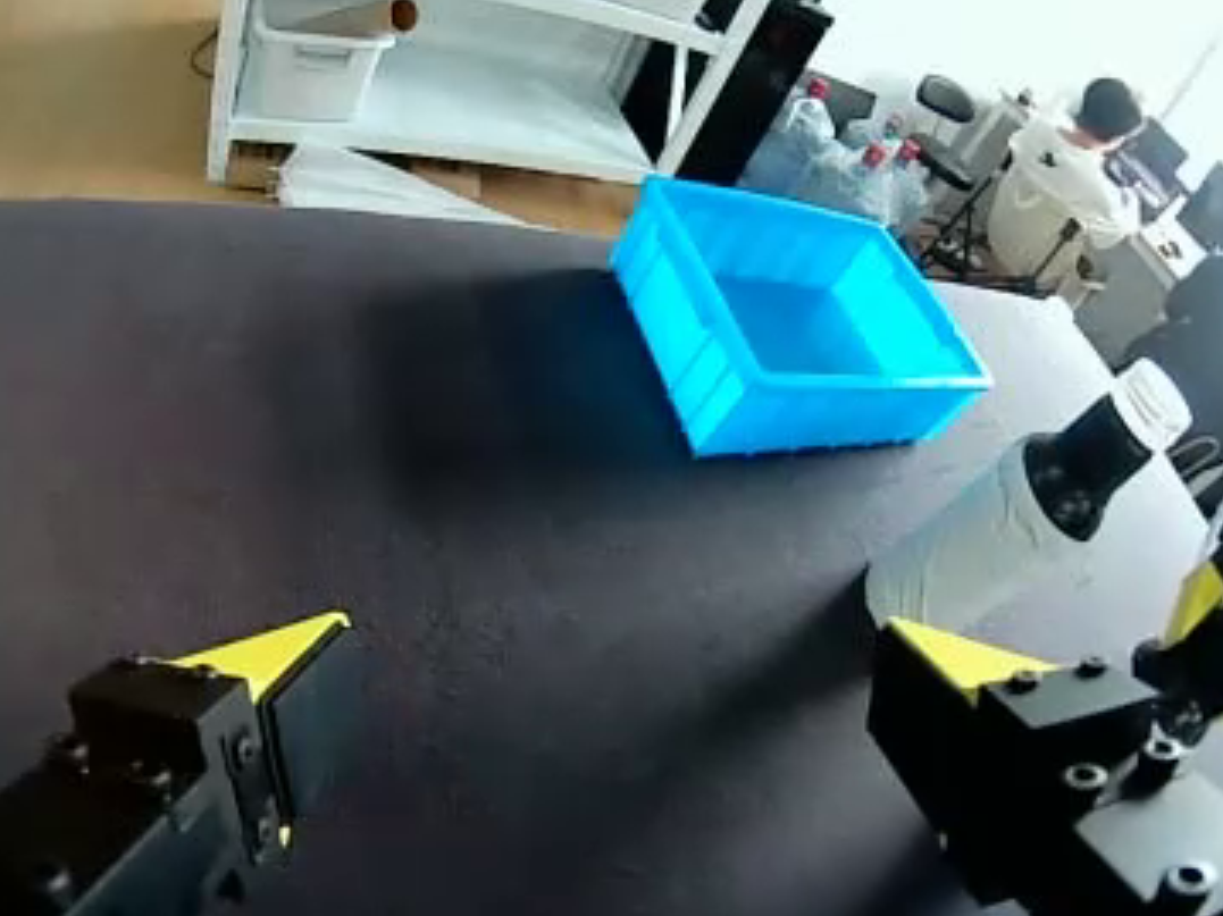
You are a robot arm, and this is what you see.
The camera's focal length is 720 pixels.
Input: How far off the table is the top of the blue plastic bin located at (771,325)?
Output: 0.073 m.
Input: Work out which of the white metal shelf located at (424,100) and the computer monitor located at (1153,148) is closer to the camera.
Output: The white metal shelf.
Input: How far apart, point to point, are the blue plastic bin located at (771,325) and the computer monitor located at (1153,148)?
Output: 2.804 m.
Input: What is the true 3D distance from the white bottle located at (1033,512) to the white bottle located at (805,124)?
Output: 1.898 m.
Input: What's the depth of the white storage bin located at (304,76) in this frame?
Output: 1.334 m.
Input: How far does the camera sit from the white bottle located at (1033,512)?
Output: 0.288 m.
